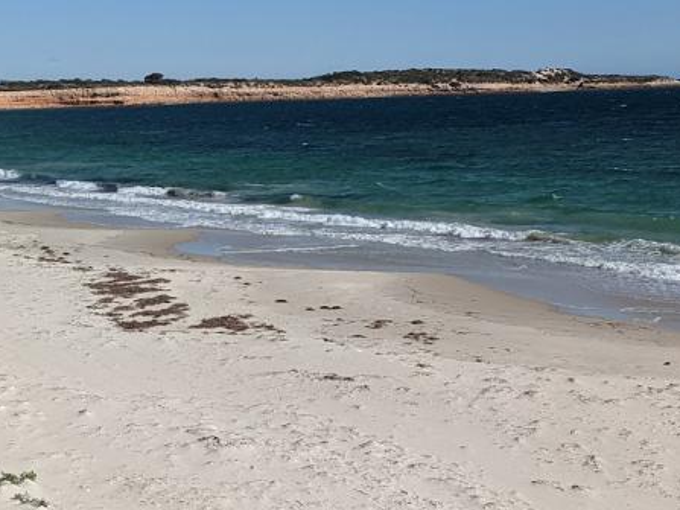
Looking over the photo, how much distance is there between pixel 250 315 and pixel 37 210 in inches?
738

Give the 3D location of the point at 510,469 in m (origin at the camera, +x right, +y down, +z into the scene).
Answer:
(1.61, 2.04, 10.37)

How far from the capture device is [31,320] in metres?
16.8

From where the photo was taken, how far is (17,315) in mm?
17081

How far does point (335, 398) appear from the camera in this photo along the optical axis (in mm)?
12735

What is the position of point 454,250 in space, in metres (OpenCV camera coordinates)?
(2.65, -0.08, 25.91)

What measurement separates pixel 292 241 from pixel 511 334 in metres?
12.1

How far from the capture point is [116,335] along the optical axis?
15.9 m

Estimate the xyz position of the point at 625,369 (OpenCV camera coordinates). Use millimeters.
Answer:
(3700, 1485, 14266)

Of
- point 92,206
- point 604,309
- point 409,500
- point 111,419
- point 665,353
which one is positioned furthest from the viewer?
point 92,206

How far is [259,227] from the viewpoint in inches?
1216

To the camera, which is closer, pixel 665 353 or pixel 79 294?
pixel 665 353

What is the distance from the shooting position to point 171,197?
130 feet

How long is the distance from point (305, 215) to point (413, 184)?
955cm

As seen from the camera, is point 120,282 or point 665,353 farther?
point 120,282

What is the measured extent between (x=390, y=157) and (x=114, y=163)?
13.6 meters

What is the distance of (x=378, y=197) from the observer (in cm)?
3815

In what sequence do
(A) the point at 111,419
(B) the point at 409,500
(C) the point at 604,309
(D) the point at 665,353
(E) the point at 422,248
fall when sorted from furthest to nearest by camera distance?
(E) the point at 422,248
(C) the point at 604,309
(D) the point at 665,353
(A) the point at 111,419
(B) the point at 409,500

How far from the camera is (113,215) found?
33.8m

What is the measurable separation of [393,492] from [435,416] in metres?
2.50

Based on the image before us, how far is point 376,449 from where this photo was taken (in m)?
10.8

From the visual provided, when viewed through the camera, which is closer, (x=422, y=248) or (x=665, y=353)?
(x=665, y=353)

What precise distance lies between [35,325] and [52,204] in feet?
69.4
